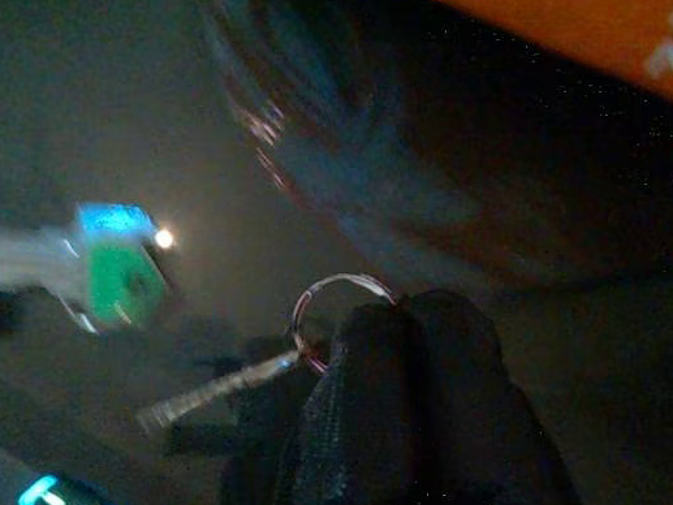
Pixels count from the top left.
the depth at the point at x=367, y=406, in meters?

0.06 meters

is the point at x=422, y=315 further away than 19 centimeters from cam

no

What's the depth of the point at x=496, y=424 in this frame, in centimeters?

6 centimeters

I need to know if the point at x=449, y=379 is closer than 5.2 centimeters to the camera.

no

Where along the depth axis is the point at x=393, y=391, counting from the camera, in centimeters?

7 centimeters

